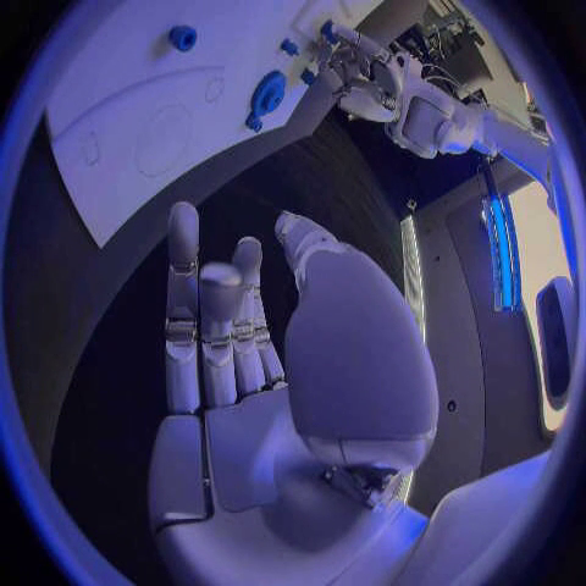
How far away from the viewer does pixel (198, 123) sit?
around 12.4 cm
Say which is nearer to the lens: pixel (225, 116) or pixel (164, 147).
pixel (164, 147)
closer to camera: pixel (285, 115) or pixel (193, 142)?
pixel (193, 142)
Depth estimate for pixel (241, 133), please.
around 20.6 cm
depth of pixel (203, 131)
around 13.9 cm
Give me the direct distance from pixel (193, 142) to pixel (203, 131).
around 1.5 cm
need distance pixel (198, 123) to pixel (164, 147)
around 4.3 cm
